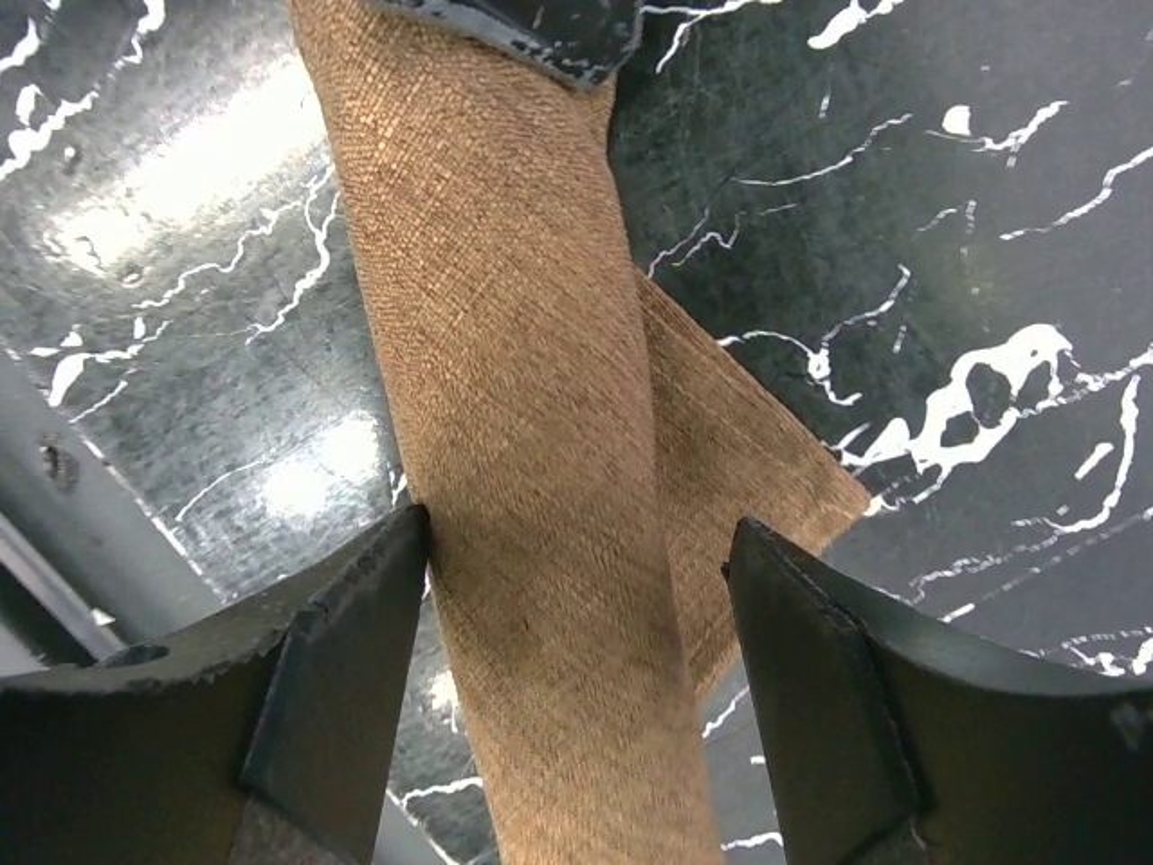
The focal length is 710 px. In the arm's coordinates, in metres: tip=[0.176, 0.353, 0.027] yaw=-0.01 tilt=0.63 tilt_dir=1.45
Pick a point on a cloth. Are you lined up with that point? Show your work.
Cloth: at (586, 446)
Going straight down, the gripper lands at: (575, 532)
Offset right in the image ≈ 0.001 m
Offset up in the image ≈ 0.024 m
Image right, in the arm's axes = (cos(yaw), sin(yaw)) = (cos(-0.01), sin(-0.01)) = (1.000, -0.010)
Image up, in the arm's axes = (-sin(yaw), cos(yaw)) = (0.010, 1.000)
Move = offset right · image right + offset up · image up = 0.001 · (1.000, -0.010) + 0.024 · (0.010, 1.000) = (0.001, 0.024) m
Goal = tip + move = (0.176, 0.353) + (0.001, 0.024) = (0.177, 0.377) m
Distance to move = √(0.001² + 0.024²) = 0.024 m
Lined up (within 0.02 m)? 0.024 ≥ 0.02, so no
